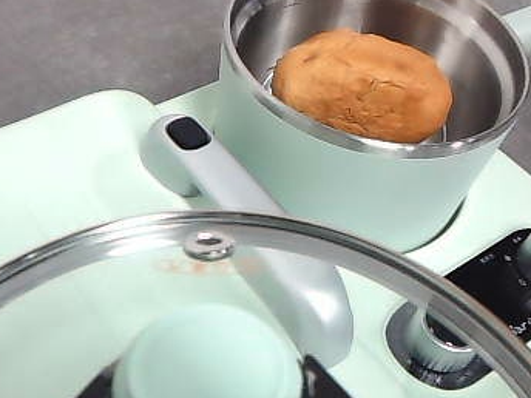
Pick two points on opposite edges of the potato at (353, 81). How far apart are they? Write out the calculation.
True size ≈ 9.1 cm
Endpoints: (277, 60), (451, 108)
Size in pixels = √((451 − 277)² + (108 − 60)²) = 180 px
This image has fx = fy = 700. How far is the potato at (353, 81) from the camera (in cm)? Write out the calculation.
Distance from the camera = focal length × true size / size in pixels = 700 × 9.1 / 180 = 35.4 cm
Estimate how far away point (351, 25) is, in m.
0.419
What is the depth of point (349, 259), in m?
0.185
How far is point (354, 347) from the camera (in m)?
0.304
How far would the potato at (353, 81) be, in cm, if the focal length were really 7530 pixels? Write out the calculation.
Distance from the camera = focal length × true size / size in pixels = 7530 × 9.1 / 180 = 380.7 cm
